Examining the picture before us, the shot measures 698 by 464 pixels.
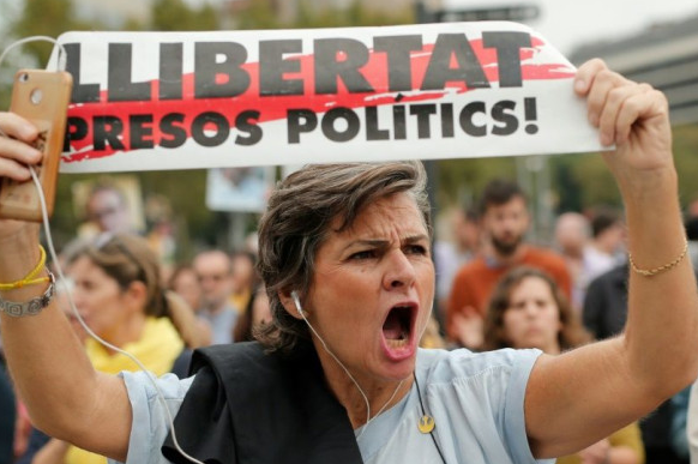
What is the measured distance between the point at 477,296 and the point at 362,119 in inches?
175

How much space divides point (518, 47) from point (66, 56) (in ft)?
3.01

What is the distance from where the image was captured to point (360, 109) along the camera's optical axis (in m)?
2.04

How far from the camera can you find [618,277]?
19.9 feet

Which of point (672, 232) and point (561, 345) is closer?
point (672, 232)

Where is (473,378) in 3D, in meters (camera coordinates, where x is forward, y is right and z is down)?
(2.25, 0.27, 0.32)

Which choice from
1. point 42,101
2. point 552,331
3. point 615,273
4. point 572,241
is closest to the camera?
point 42,101

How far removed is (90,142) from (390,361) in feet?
2.48

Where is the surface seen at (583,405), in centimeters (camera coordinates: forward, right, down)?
(207, 48, 35)

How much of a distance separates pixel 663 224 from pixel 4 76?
24.5 meters

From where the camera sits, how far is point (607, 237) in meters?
10.1

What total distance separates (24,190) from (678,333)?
126 centimetres

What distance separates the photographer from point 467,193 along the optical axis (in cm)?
4175

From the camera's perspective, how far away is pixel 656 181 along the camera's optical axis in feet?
6.20

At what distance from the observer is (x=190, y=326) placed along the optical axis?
4.54 m

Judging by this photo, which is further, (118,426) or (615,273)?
(615,273)

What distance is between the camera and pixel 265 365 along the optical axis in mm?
2232

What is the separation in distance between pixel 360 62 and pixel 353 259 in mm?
418

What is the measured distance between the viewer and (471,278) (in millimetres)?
6470

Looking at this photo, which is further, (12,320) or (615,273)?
(615,273)

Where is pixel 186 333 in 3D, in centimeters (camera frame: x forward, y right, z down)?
(449, -72, 45)

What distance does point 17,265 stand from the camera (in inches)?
74.7

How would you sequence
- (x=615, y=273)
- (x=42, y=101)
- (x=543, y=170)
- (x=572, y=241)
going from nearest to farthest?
(x=42, y=101), (x=615, y=273), (x=572, y=241), (x=543, y=170)
